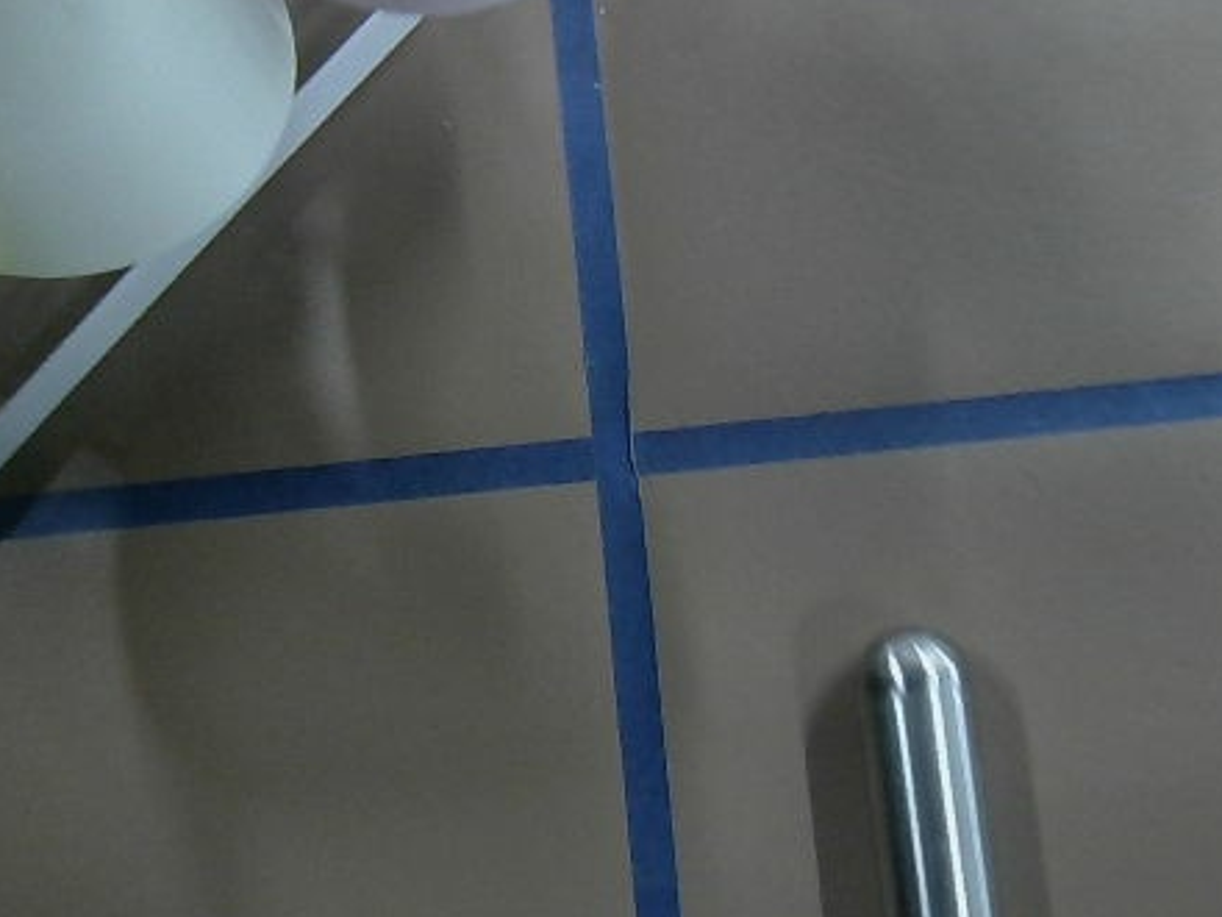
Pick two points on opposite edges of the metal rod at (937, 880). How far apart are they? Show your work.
True span ≈ 1.8 cm
Endpoints: (897, 886), (986, 874)
Span in the image = √((986 - 897)² + (886 - 874)²) = 90 px
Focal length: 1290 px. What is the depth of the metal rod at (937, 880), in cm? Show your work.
Depth = focal length · true span / span in the image = 1290 · 1.8 / 90 = 25.8 cm
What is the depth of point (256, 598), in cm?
28.8
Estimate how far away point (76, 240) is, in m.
0.201
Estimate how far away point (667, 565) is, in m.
0.285
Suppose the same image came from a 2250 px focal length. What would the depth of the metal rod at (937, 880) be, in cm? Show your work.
Depth = focal length · true span / span in the image = 2250 · 1.8 / 90 = 45.0 cm
